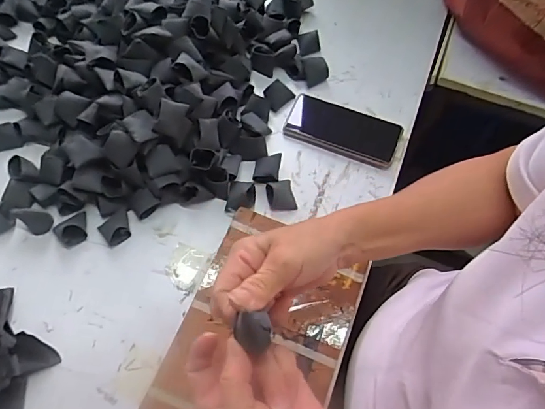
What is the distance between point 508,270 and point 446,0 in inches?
23.87

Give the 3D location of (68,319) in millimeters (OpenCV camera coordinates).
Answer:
(-240, 135, 490)

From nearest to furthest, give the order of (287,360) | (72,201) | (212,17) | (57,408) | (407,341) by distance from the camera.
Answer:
(287,360) → (407,341) → (57,408) → (72,201) → (212,17)

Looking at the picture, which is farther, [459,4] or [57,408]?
[459,4]

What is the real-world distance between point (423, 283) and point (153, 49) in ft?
1.52

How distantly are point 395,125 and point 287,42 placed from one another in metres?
0.22

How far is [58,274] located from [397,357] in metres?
0.41

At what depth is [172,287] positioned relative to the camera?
50.9 centimetres

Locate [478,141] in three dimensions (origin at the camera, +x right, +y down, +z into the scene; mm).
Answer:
(363, -111, 734)

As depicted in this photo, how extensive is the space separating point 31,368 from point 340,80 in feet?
1.85

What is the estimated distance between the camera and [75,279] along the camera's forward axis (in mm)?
513

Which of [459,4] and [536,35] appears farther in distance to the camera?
[459,4]

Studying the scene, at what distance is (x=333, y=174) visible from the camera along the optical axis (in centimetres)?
58.7

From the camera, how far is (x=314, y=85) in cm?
64.6

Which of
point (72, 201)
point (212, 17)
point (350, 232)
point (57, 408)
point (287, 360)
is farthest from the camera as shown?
point (212, 17)

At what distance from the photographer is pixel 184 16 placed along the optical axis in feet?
1.95

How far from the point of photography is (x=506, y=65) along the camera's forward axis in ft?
2.05

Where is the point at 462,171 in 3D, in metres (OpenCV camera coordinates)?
(0.179, -0.031, 0.392)

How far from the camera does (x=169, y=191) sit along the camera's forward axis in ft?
1.80

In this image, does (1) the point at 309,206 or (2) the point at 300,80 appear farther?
(2) the point at 300,80

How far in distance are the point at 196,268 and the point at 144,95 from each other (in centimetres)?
22.5

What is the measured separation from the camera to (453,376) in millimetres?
297

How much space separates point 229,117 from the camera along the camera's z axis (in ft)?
1.88
